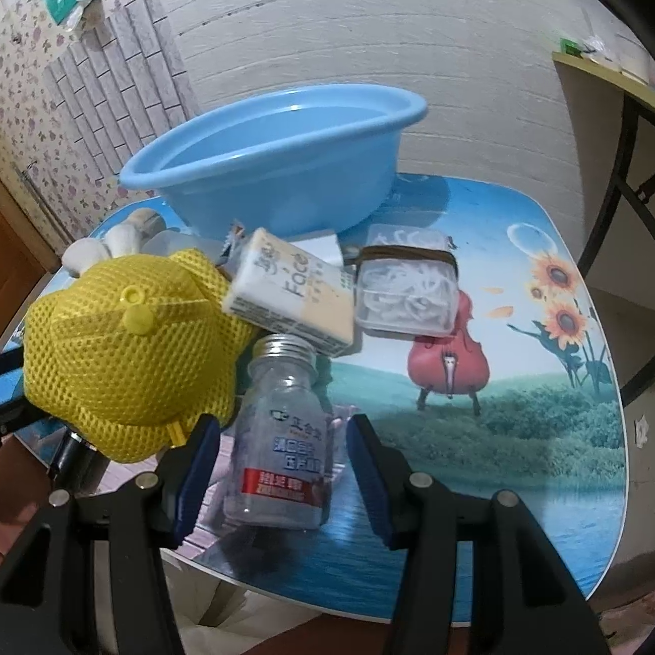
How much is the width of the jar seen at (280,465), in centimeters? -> 3.9
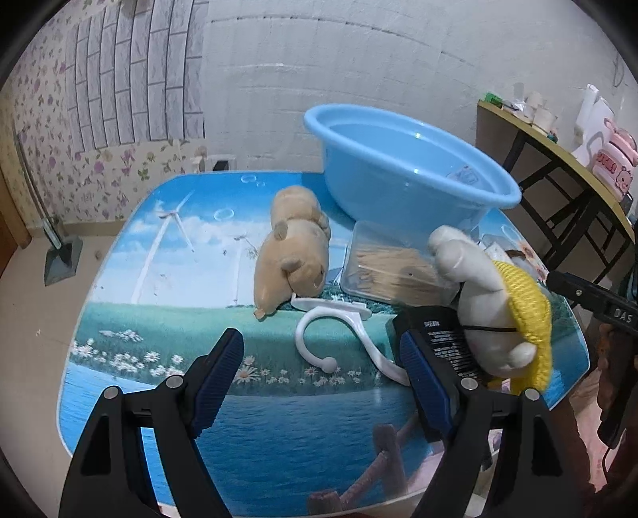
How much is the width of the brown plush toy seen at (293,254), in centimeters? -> 4.6
